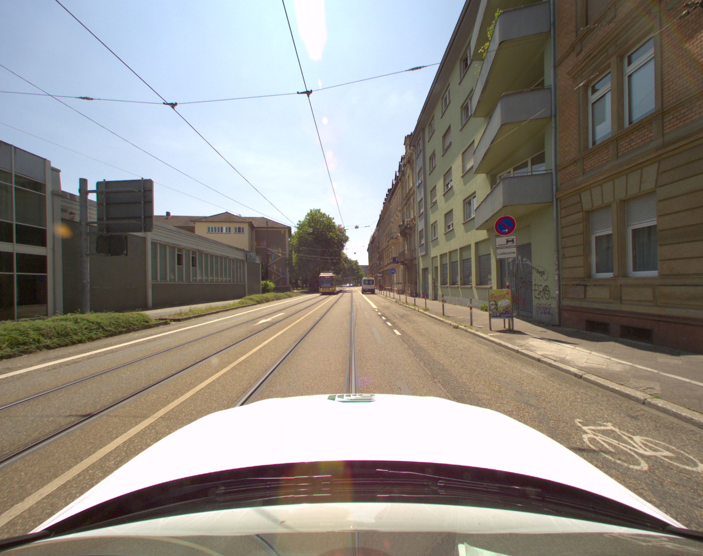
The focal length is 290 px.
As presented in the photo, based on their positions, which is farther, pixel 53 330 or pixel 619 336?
pixel 53 330

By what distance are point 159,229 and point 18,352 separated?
15.4 meters

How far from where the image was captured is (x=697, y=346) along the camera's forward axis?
5.67 metres

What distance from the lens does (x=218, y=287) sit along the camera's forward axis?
95.4ft

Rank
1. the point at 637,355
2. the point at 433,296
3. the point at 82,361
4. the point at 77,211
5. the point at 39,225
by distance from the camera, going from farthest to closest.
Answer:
the point at 433,296, the point at 77,211, the point at 39,225, the point at 82,361, the point at 637,355

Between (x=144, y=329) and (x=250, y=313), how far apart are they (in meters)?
5.69

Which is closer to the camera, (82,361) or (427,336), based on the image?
(82,361)

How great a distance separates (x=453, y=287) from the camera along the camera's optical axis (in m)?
19.2

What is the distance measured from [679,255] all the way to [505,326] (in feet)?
15.0

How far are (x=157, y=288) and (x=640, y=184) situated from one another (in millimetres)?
24078

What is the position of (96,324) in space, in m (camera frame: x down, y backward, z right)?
(1.49, -9.23, -8.22)

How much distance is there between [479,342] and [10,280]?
18967mm

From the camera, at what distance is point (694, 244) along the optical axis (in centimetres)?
576

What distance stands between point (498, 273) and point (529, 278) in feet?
7.02

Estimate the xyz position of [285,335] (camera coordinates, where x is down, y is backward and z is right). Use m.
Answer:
(1.74, -8.85, -2.02)

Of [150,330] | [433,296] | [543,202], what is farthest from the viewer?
[433,296]

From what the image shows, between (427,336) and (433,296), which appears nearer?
(427,336)

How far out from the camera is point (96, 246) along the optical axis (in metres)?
14.5

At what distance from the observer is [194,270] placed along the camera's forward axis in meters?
24.9

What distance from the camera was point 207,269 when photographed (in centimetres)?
2701

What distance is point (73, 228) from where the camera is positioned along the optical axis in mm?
13881

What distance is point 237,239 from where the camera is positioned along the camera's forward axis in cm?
5664

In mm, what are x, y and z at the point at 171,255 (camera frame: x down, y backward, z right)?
(-1664, -21565, -13448)
